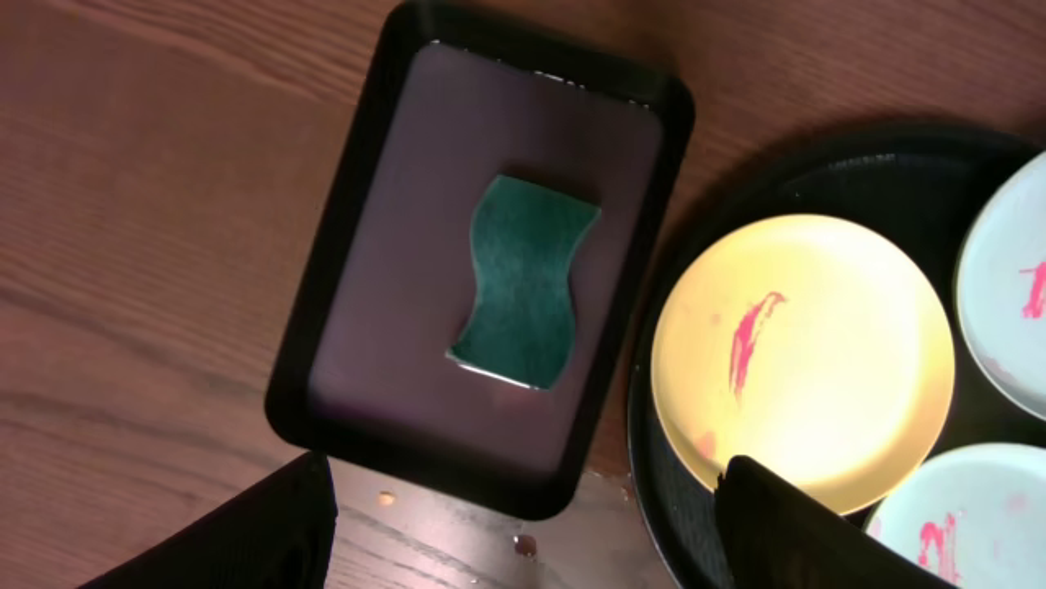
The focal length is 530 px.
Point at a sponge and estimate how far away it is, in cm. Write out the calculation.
Location: (531, 223)
Edges: (503, 378), (541, 187)
Size in pixels = √((541 - 503)² + (378 - 187)²) = 195 px
Real size ≈ 11.4 cm
Depth = focal length · real size / size in pixels = 530 · 11.4 / 195 = 31.0 cm
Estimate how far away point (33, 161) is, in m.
0.343
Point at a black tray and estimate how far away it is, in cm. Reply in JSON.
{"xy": [906, 179], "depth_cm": 33.8}
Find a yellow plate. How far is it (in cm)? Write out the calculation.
Location: (804, 357)
Edges: (657, 331), (951, 387)
Size in pixels = √((951 - 657)² + (387 - 331)²) = 299 px
Real size ≈ 18.0 cm
Depth = focal length · real size / size in pixels = 530 · 18.0 / 299 = 31.9 cm
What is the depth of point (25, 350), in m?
0.343
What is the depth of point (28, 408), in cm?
34.3
